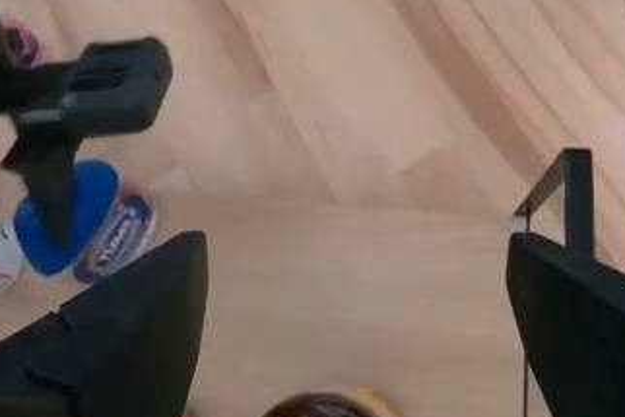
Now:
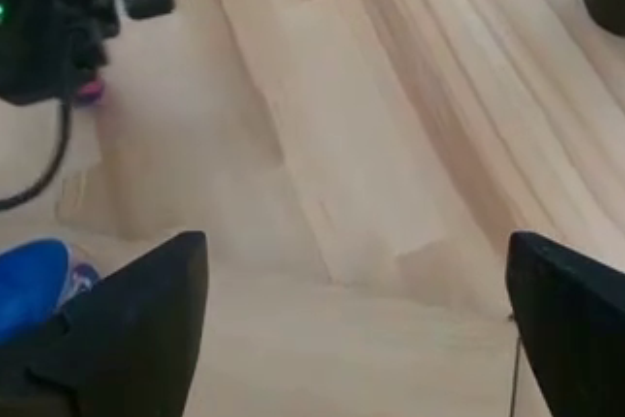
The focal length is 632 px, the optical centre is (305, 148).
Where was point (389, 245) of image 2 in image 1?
[389, 158]
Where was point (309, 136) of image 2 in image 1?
[296, 59]
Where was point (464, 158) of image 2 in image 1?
[457, 59]
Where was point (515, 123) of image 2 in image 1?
[505, 16]
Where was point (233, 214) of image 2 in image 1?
[230, 148]
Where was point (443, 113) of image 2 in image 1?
[430, 16]
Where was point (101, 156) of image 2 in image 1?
hidden
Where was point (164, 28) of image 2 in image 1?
out of view
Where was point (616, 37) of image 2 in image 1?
out of view
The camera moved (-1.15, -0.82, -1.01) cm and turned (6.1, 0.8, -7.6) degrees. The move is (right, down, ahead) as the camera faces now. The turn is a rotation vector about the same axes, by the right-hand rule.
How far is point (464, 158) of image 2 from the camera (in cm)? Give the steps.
Match in image 1: (457, 59)
Lens distortion: small
Corrected for the turn = (457, 59) rotated by (-6.1, -0.8, 7.6) degrees = (452, 147)
Disparity in x = 452 - 464 = -12 px
Pixels from centre = 452 - 305 = 147 px
Depth = (focal length * move right - pixels from centre * move ahead) / disparity = (632 * (-1.15) - 147 * (-1.01)) / (-12) = (-726.8 - (-148.47)) / (-12) = -578.33 / (-12) = 48.2 cm
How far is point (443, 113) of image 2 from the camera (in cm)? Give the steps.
Match in image 1: (430, 16)
Lens distortion: small
Corrected for the turn = (430, 16) rotated by (-6.1, -0.8, 7.6) degrees = (431, 102)
Disparity in x = 431 - 443 = -12 px
Pixels from centre = 431 - 305 = 126 px
Depth = (focal length * move right - pixels from centre * move ahead) / disparity = (632 * (-1.15) - 126 * (-1.01)) / (-12) = (-726.8 - (-127.26)) / (-12) = -599.54 / (-12) = 50.0 cm
